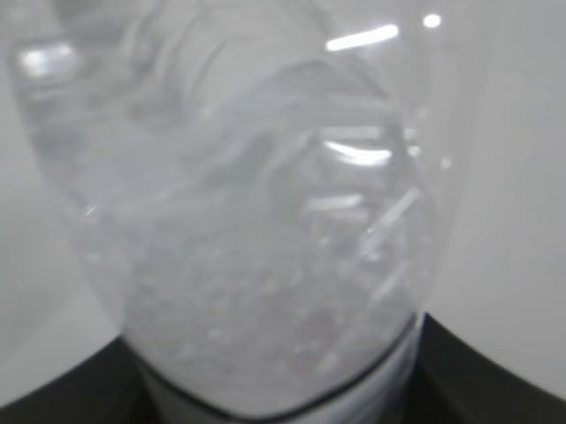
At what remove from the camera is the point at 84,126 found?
0.967 feet

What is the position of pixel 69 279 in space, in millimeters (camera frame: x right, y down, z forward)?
(-129, 50, 261)

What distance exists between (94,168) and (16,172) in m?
0.04

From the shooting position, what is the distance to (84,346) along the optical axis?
250 millimetres

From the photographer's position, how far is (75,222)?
271 millimetres

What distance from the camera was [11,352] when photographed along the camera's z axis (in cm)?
21.9

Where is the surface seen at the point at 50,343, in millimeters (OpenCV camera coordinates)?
(-126, 79, 236)

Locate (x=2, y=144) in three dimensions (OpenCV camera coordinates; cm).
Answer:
(-17.2, -3.1, 26.6)

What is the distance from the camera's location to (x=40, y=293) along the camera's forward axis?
0.24 meters

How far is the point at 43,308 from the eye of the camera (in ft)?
0.79

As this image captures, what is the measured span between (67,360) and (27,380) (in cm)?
2.3

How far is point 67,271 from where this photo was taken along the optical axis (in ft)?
0.86

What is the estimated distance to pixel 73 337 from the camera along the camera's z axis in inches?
9.75

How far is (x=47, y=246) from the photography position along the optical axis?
260 millimetres

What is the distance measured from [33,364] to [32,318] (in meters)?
0.02
